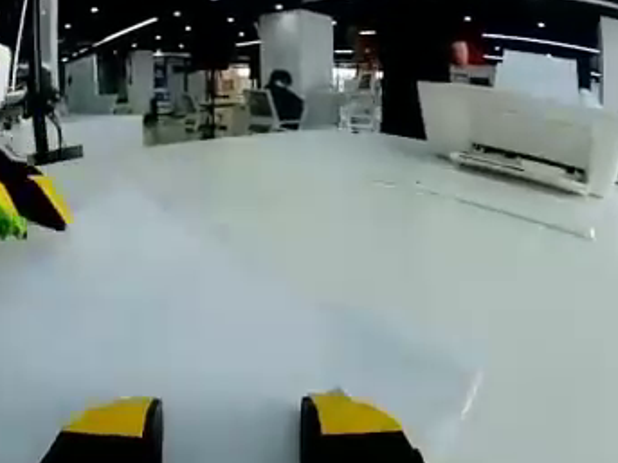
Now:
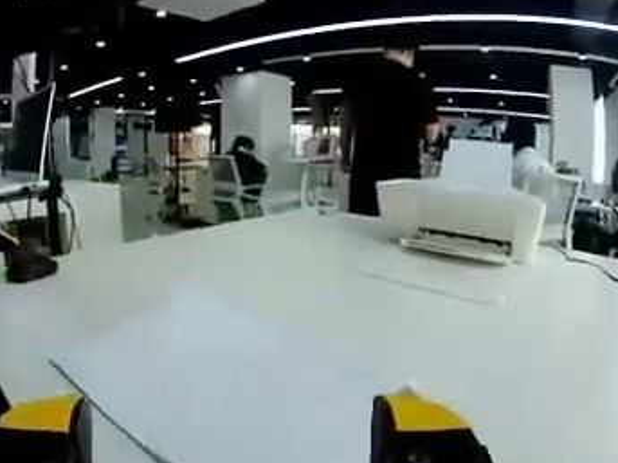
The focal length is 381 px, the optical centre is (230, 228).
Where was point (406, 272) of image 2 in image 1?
[460, 188]
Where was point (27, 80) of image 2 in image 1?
[50, 17]
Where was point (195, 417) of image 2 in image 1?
[2, 384]
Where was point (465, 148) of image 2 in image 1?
[521, 63]
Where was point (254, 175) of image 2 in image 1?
[292, 110]
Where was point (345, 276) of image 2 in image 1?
[374, 185]
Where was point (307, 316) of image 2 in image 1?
[305, 226]
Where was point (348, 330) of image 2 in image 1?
[370, 250]
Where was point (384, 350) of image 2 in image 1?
[433, 287]
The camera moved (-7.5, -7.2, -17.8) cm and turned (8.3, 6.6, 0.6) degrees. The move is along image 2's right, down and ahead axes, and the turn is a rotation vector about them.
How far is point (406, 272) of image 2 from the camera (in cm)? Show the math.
In image 1: (460, 188)
Lens distortion: too large to triangulate
Estimated depth ≈ 64.4 cm
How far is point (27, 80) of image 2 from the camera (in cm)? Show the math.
In image 1: (50, 17)
Lens distortion: too large to triangulate
Estimated depth ≈ 312.3 cm
